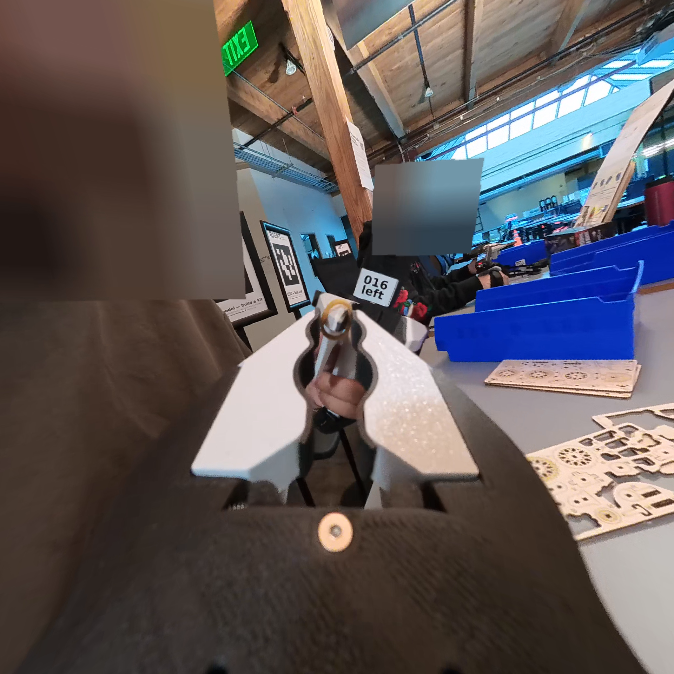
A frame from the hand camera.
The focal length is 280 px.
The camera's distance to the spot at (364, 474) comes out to 629 mm.
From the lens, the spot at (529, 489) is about 61 mm away.
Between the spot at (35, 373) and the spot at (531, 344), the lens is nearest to the spot at (35, 373).
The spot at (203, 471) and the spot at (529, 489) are 71 mm apart.
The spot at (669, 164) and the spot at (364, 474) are 6622 mm apart.
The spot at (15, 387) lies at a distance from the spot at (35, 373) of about 12 mm.
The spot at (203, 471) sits 64 mm from the camera.
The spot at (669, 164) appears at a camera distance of 4156 mm.
